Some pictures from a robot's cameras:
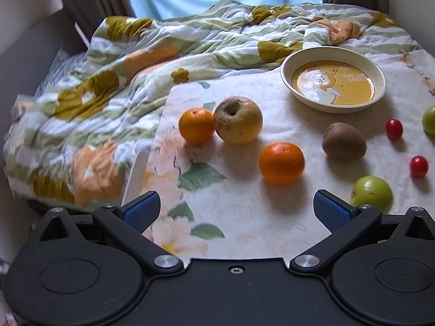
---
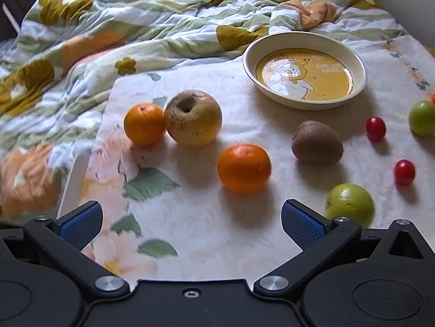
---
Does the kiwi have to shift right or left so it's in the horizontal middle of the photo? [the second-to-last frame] left
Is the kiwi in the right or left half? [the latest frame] right
